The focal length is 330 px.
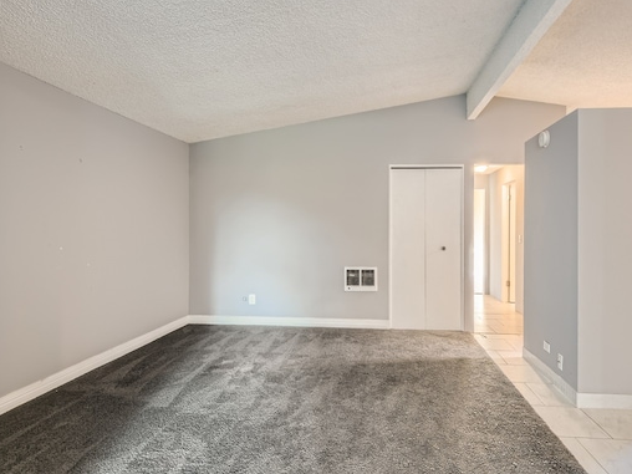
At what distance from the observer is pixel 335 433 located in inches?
80.4

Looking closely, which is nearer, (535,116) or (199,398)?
(199,398)

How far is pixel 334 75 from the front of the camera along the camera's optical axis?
3027 millimetres

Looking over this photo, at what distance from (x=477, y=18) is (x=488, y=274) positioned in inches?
199

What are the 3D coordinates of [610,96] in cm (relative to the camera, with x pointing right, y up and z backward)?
(334, 160, -337)

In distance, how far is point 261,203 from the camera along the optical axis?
4.36m

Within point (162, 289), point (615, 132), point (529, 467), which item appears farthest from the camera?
point (162, 289)

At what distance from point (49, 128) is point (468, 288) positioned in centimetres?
448

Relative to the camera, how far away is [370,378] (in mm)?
2785

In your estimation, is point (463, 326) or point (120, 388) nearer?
point (120, 388)

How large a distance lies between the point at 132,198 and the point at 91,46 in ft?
5.37

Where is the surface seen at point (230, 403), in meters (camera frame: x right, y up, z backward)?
(-0.60, -1.19, -2.47)

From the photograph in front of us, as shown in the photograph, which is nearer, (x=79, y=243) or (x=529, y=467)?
(x=529, y=467)

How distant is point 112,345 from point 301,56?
3214 mm

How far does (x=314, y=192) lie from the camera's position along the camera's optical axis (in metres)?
4.25

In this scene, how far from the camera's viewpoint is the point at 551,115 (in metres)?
3.79

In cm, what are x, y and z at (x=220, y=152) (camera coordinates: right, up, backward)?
(-124, 113, -443)

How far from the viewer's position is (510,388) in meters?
2.53

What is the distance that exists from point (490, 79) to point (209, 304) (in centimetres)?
422

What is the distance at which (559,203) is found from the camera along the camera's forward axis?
243cm

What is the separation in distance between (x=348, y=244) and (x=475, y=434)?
2.57 meters

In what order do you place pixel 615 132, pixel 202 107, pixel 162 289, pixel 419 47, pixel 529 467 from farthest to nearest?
pixel 162 289, pixel 202 107, pixel 419 47, pixel 615 132, pixel 529 467

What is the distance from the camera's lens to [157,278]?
4.00m
